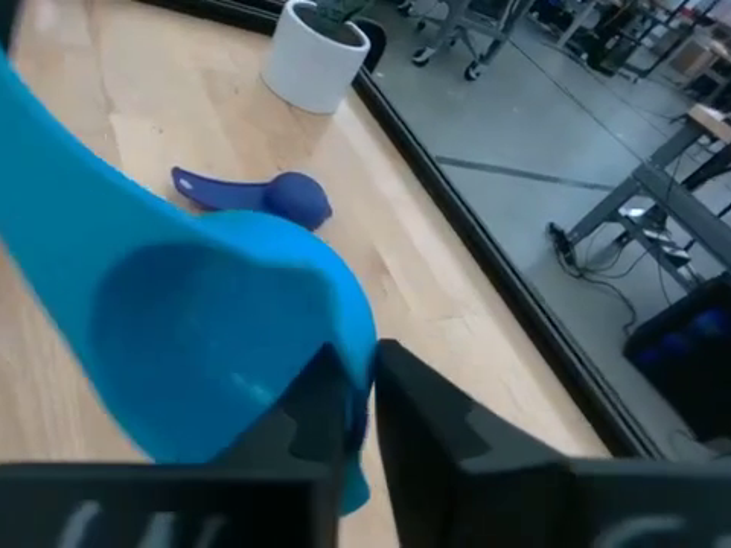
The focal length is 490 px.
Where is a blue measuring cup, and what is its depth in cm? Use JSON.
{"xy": [198, 303], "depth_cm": 11.6}
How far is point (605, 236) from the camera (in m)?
2.651
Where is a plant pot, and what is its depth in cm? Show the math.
Location: (312, 66)
Edge pixels: (273, 39), (352, 78)
Size in the image = √((352 − 273)² + (78 − 39)²) = 88 px
Physical size ≈ 8.7 cm
Distance from the camera = focal length × physical size ÷ size in the image = 490 × 8.7 ÷ 88 = 48.4 cm
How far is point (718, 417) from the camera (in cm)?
186.0
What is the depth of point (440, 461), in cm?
6.0
